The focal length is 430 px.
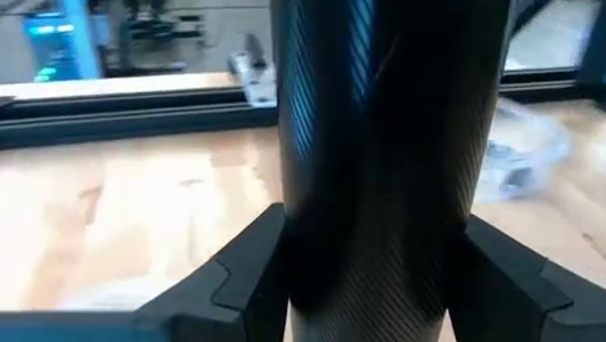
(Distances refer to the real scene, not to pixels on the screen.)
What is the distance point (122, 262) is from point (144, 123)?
18.7 centimetres

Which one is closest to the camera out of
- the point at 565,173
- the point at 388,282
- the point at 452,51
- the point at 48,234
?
the point at 452,51

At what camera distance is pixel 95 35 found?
5.654 feet

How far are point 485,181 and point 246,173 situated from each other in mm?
208

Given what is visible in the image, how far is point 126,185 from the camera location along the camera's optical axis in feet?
1.239

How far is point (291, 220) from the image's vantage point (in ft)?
0.284

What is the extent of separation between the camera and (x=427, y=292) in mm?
86

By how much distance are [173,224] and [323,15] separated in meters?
0.297

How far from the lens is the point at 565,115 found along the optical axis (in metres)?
0.510

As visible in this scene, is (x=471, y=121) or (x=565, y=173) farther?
(x=565, y=173)

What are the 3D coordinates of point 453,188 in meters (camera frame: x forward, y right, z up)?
(0.074, 0.026, -0.003)

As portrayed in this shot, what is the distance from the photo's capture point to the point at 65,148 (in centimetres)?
42.9

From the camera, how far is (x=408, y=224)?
0.075m

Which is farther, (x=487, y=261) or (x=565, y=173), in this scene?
(x=565, y=173)

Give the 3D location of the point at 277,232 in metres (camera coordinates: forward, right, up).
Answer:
(0.089, -0.005, -0.012)

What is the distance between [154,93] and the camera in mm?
495

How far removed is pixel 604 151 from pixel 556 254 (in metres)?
0.207

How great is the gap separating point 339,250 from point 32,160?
0.419m

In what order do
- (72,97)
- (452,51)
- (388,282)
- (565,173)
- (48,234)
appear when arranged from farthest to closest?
(72,97) → (565,173) → (48,234) → (388,282) → (452,51)

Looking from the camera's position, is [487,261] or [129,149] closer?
[487,261]

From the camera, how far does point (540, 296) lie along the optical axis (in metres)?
0.062

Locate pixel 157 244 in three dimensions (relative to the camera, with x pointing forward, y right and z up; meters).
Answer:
(0.315, -0.104, -0.052)

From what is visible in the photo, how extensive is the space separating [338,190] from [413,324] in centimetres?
3.6
